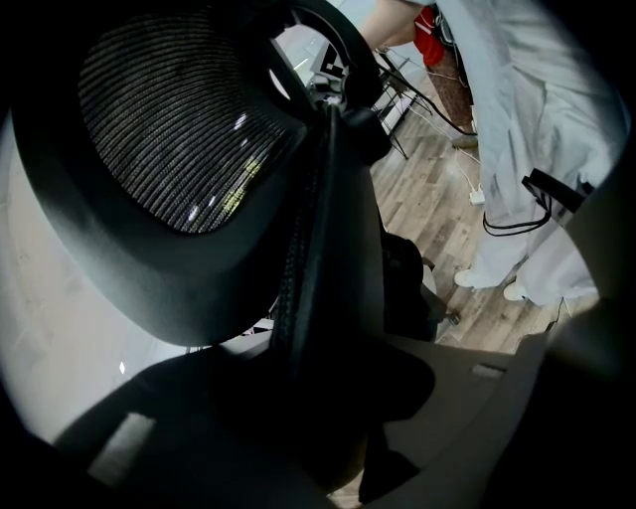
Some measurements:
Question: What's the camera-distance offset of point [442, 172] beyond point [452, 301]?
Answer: 26.6 cm.

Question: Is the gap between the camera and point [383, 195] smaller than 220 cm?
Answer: Yes.

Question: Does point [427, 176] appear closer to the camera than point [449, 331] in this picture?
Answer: No.

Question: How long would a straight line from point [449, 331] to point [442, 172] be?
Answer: 119.5 cm.

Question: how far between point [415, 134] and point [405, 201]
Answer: 99.9 cm.

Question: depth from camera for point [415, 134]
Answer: 126.5 cm.

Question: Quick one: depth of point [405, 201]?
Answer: 115.1 cm.

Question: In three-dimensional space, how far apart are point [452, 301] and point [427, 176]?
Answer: 103.6 cm.

